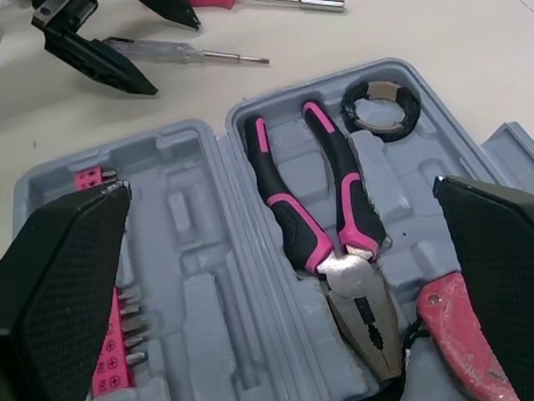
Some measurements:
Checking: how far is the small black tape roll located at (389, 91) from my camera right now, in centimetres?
Around 27.5 centimetres.
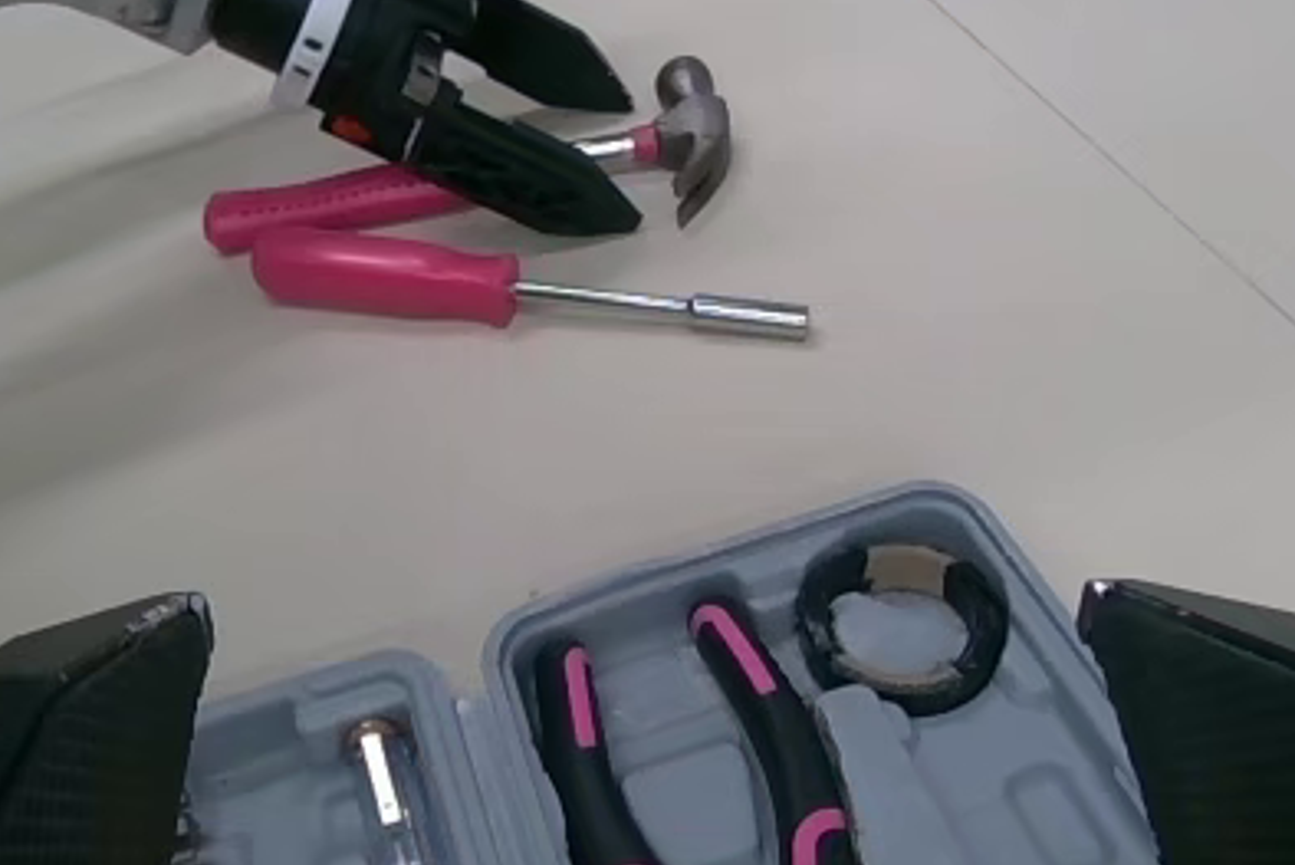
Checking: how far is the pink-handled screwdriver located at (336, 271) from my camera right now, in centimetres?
Around 39.4 centimetres.
